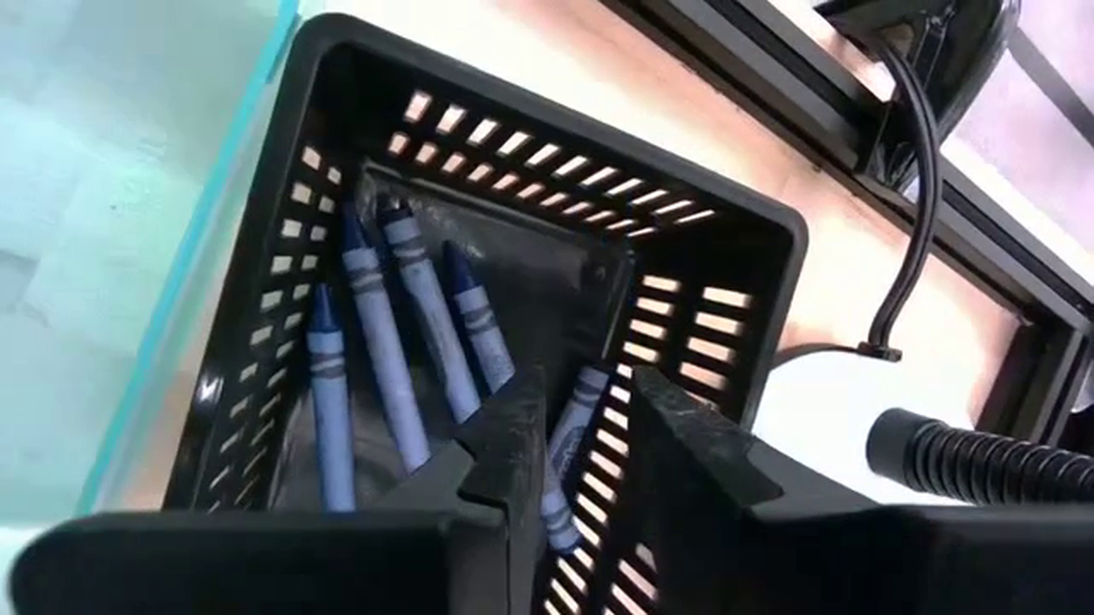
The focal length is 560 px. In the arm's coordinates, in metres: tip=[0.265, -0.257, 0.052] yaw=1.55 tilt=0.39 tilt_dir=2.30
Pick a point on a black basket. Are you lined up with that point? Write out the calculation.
Black basket: pixel (513, 163)
Where the gripper would land: (523, 348)
Error right in the image: about -0.010 m
Error up in the image: about 0.049 m
Image right, in the arm's axes = (cos(yaw), sin(yaw)) = (cos(1.55), sin(1.55)) = (0.021, 1.000)
Image up, in the arm's axes = (-sin(yaw), cos(yaw)) = (-1.000, 0.021)
Move = error right * image right + error up * image up = -0.010 * (0.021, 1.000) + 0.049 * (-1.000, 0.021) = (-0.049, -0.009) m
Target = tip + move = (0.265, -0.257) + (-0.049, -0.009) = (0.216, -0.266) m
Distance to move = sqrt((-0.049)^2 + (-0.009)^2) = 0.050 m
Lined up (within 0.02 m)? 0.050 >= 0.02, so no
